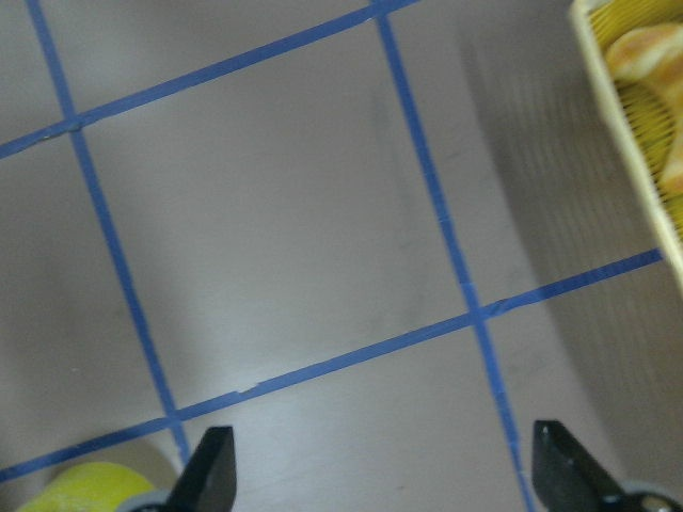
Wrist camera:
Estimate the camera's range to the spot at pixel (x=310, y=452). 382 millimeters
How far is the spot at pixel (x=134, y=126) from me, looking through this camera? 368 millimeters
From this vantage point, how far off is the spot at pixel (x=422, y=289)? 371 millimeters
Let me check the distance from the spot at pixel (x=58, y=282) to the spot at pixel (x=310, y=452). 233 millimeters
